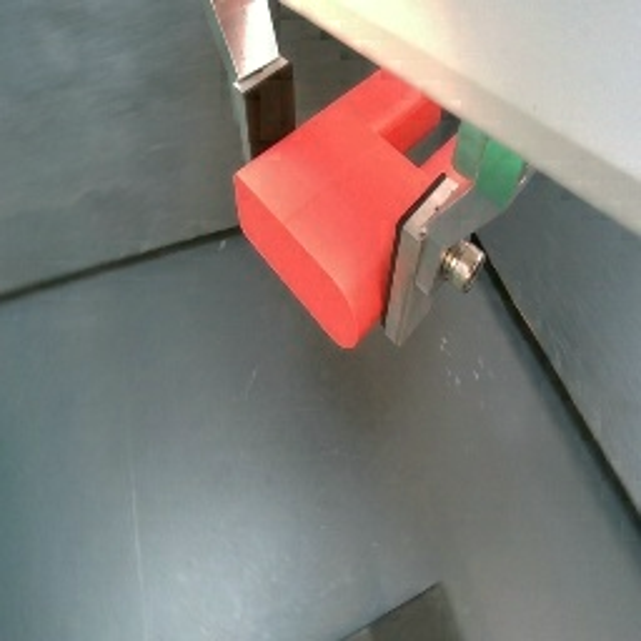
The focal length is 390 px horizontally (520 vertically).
Input: Between the spot at pixel (604, 176) and the spot at pixel (81, 456), which is nearer the lens?
Output: The spot at pixel (604, 176).
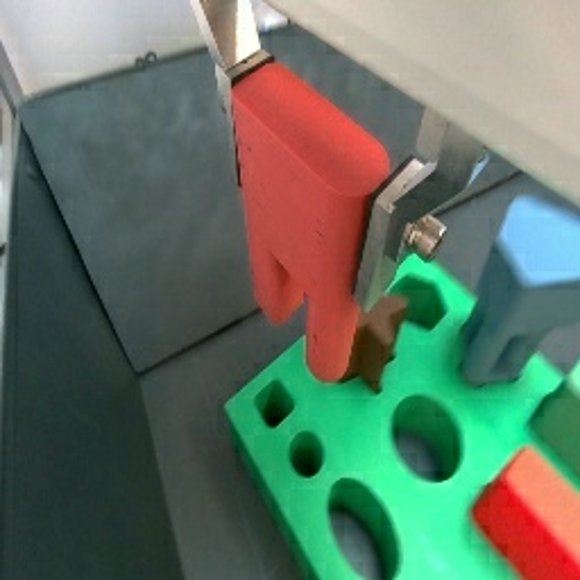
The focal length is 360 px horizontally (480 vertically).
Input: Between the spot at pixel (73, 379) and the spot at pixel (227, 304), which is nearer the lens?
Output: The spot at pixel (73, 379).
